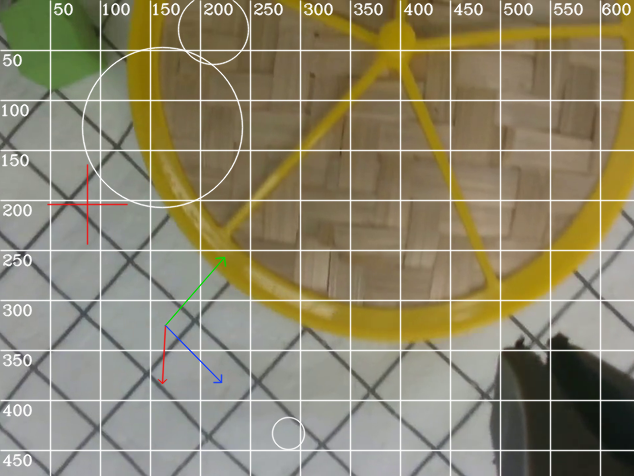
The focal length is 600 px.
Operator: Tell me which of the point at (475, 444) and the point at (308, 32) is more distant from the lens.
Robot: point at (475, 444)
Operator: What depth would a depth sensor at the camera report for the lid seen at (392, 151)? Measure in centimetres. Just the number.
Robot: 25.6
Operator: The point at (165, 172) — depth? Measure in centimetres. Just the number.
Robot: 26.1
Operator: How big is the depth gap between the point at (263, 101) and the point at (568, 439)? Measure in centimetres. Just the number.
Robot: 16.3
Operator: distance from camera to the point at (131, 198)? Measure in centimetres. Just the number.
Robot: 33.2
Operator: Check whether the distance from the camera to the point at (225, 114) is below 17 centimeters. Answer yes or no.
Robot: No.
